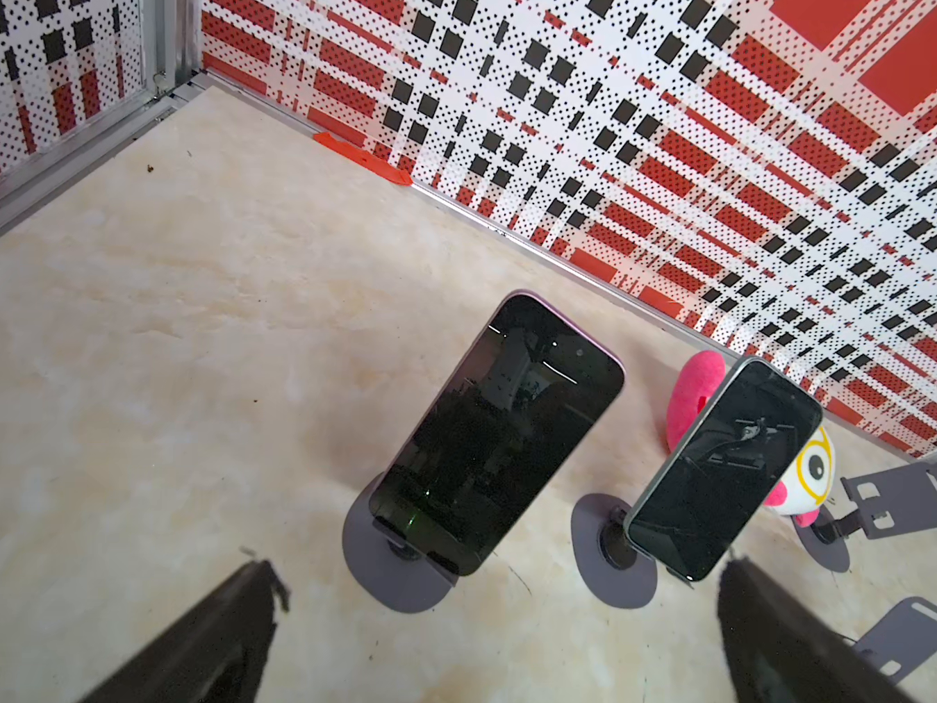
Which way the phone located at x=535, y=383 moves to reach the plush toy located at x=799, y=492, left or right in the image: right.
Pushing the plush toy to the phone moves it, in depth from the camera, closer
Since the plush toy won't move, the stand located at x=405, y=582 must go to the right in the image to meet it.
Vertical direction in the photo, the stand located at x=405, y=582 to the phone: up.
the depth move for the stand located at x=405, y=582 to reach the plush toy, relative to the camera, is farther
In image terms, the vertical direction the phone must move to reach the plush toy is down.
